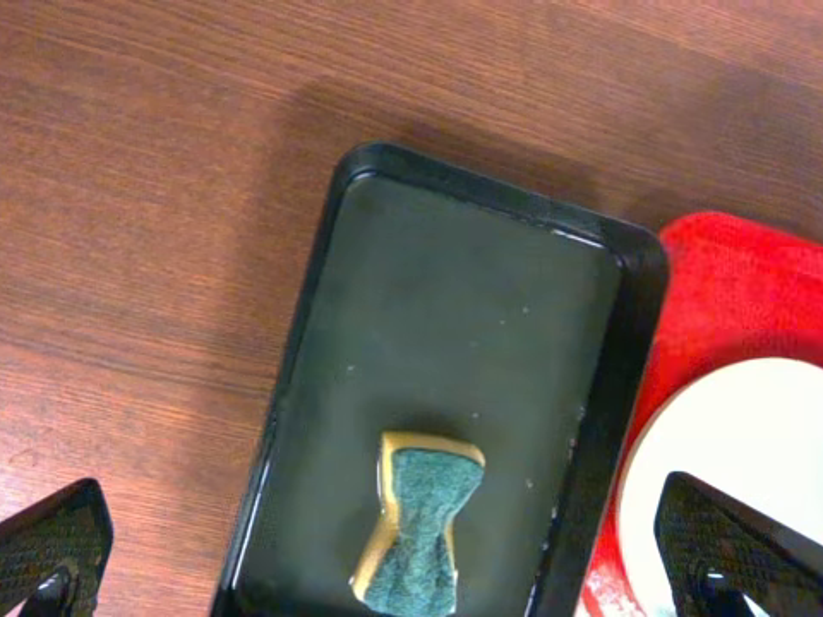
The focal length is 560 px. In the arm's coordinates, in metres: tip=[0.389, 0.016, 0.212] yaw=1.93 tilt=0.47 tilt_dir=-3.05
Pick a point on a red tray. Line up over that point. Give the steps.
Red tray: pixel (772, 297)
Spot straight below the gripper: (333, 369)
Error right in the image ≈ 0.277 m
Error up in the image ≈ 0.043 m
Image right, in the arm's axes = (cos(yaw), sin(yaw)) = (cos(1.93), sin(1.93)) = (-0.352, 0.936)
Image up, in the arm's axes = (-sin(yaw), cos(yaw)) = (-0.936, -0.352)
Move = error right × image right + error up × image up = 0.277 × (-0.352, 0.936) + 0.043 × (-0.936, -0.352) = (-0.138, 0.244) m
New position = tip + move = (0.389, 0.016) + (-0.138, 0.244) = (0.251, 0.260) m
Distance to move = √((-0.138)² + 0.244²) = 0.280 m
Lined up to begin with (within 0.02 m)? 0.280 ≥ 0.02, so no
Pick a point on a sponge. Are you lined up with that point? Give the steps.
Sponge: pixel (429, 465)
Spot straight below the gripper: (333, 369)
Error right in the image ≈ 0.049 m
Error up in the image ≈ -0.047 m
Image right, in the arm's axes = (cos(yaw), sin(yaw)) = (cos(1.93), sin(1.93)) = (-0.352, 0.936)
Image up, in the arm's axes = (-sin(yaw), cos(yaw)) = (-0.936, -0.352)
Move = error right × image right + error up × image up = 0.049 × (-0.352, 0.936) + (-0.047) × (-0.936, -0.352) = (0.027, 0.062) m
New position = tip + move = (0.389, 0.016) + (0.027, 0.062) = (0.416, 0.078) m
Distance to move = √(0.027² + 0.062²) = 0.068 m
Lined up (within 0.02 m)? 0.068 ≥ 0.02, so no
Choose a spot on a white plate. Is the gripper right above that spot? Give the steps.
White plate: pixel (768, 429)
Spot straight below the gripper: (333, 369)
Error right in the image ≈ 0.274 m
Error up in the image ≈ -0.040 m
Image right, in the arm's axes = (cos(yaw), sin(yaw)) = (cos(1.93), sin(1.93)) = (-0.352, 0.936)
Image up, in the arm's axes = (-sin(yaw), cos(yaw)) = (-0.936, -0.352)
Move = error right × image right + error up × image up = 0.274 × (-0.352, 0.936) + (-0.040) × (-0.936, -0.352) = (-0.059, 0.271) m
New position = tip + move = (0.389, 0.016) + (-0.059, 0.271) = (0.330, 0.287) m
Distance to move = √((-0.059)² + 0.271²) = 0.277 m
Lined up (within 0.02 m)? 0.277 ≥ 0.02, so no
